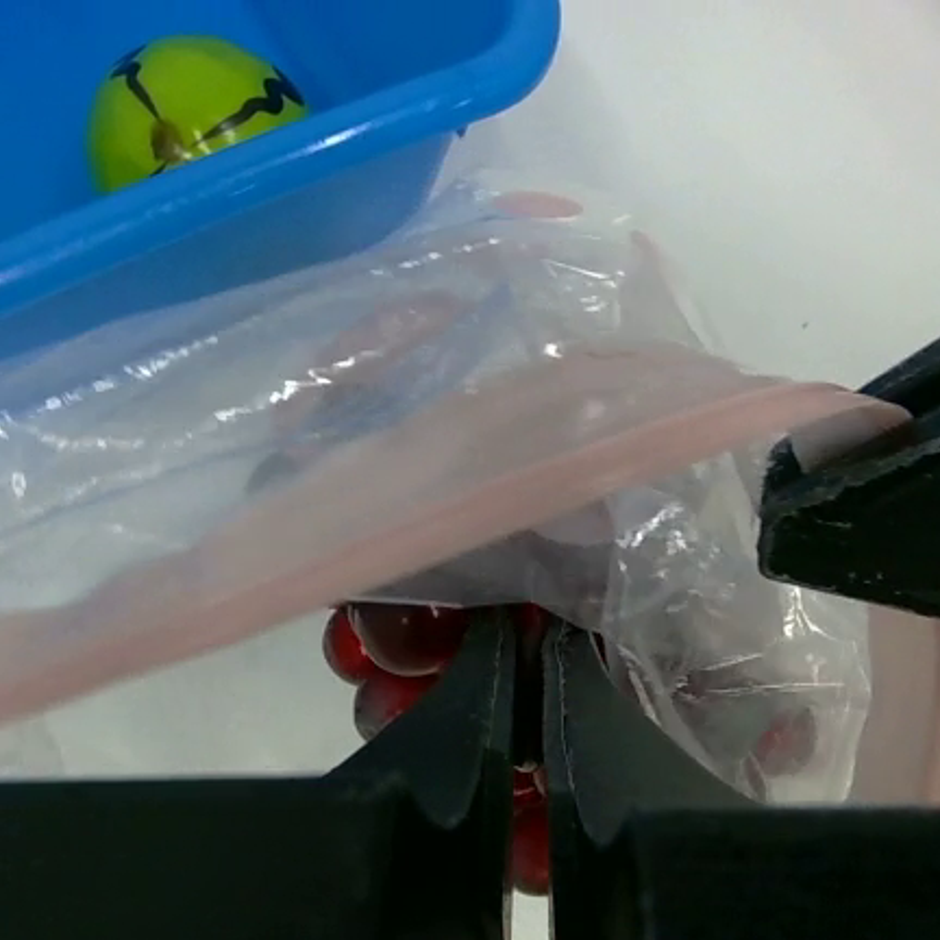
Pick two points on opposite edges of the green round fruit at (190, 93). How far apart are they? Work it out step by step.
Actual size ≈ 6.5 cm
Opposite edges: (89, 133), (268, 64)
Size in the image = √((268 - 89)² + (133 - 64)²) = 192 px
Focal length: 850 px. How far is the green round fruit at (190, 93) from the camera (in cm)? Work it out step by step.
Distance = focal length × actual size / size in the image = 850 × 6.5 / 192 = 28.8 cm
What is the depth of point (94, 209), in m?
0.218
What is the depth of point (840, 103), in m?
0.443
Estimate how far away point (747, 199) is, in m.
0.415
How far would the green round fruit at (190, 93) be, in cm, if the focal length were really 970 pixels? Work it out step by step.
Distance = focal length × actual size / size in the image = 970 × 6.5 / 192 = 32.8 cm
